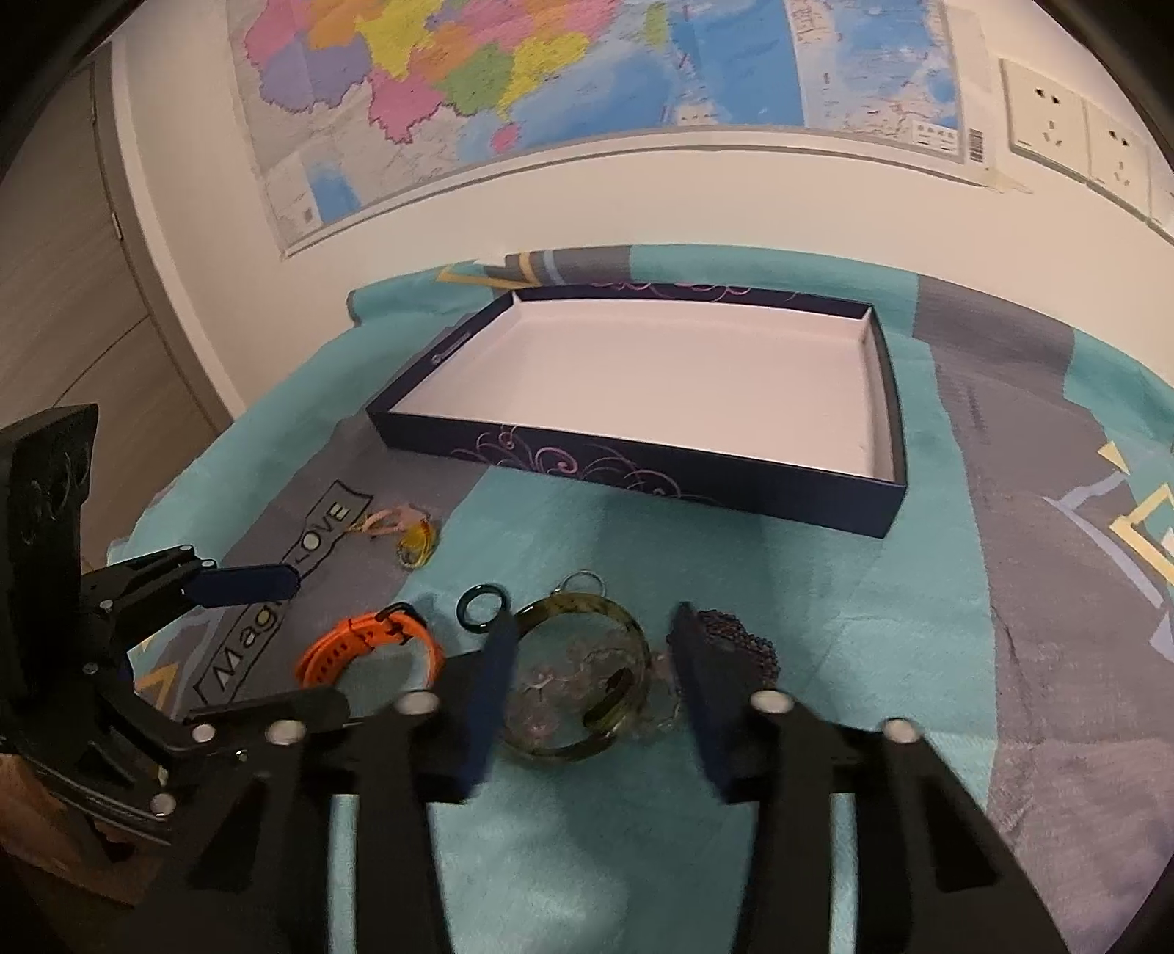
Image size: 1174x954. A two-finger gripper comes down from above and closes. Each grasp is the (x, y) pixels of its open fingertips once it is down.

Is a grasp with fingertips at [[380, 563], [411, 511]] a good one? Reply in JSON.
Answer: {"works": false, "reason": "slips"}

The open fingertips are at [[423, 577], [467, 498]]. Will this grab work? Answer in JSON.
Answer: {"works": false, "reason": "slips"}

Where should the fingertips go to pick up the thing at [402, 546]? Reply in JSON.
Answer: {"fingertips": [[399, 583], [442, 503]]}

